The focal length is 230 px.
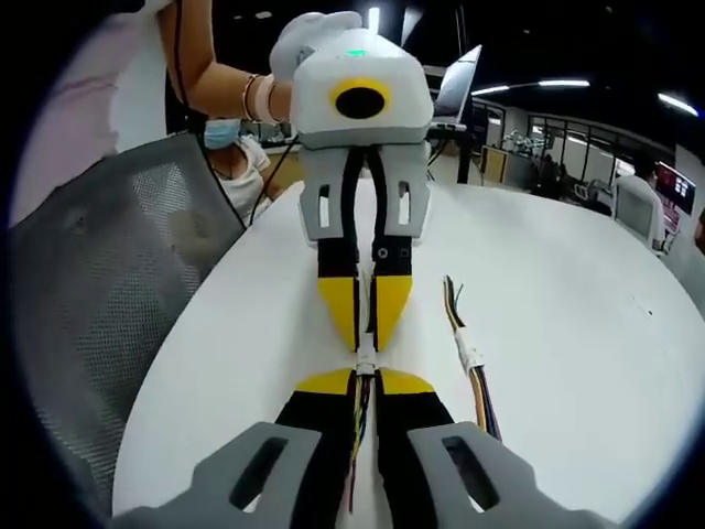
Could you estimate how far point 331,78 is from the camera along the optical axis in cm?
7.7

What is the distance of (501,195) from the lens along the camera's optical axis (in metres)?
0.489

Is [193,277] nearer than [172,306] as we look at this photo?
No

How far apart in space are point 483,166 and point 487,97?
2.106 meters

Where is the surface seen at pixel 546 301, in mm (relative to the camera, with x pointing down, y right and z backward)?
(35, 189, -178)

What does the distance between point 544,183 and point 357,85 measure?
535.4 cm

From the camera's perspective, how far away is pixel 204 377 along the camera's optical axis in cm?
12.1

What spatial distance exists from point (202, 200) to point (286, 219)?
0.134 meters

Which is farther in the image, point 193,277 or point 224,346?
point 193,277

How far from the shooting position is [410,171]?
0.436 ft

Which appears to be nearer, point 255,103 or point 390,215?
point 390,215

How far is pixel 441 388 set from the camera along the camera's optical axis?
122 mm

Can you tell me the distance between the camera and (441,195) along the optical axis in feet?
1.443

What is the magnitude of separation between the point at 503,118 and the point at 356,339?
21.414 feet

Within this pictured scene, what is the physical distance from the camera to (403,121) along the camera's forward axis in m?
0.102

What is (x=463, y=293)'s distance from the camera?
19.5 cm

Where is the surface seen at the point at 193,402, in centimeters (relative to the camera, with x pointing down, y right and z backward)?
(8.8, -10.8, -10.3)

